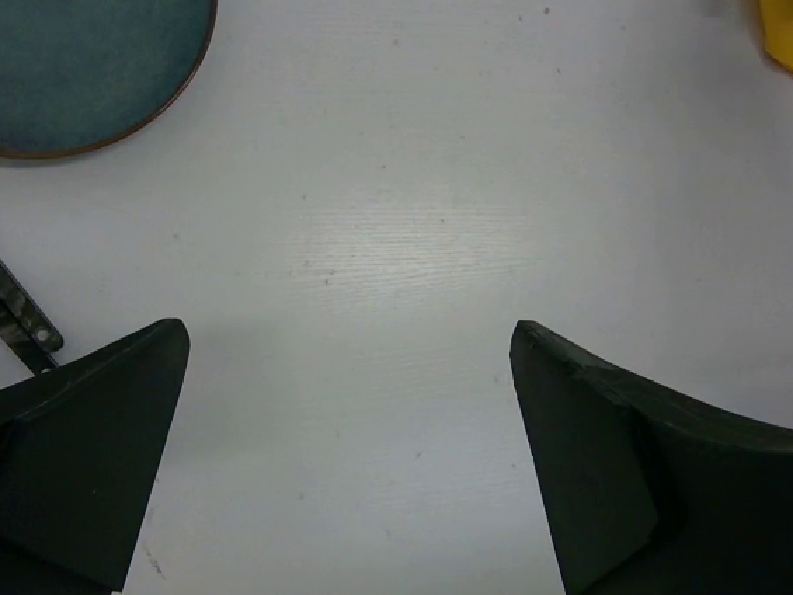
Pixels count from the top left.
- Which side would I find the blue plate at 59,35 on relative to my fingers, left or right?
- Left, as far as I can tell.
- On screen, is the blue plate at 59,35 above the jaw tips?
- Yes.
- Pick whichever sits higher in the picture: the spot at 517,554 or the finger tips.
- The finger tips are higher in the picture.
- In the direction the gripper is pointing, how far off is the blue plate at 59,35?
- Still 23.0 centimeters.
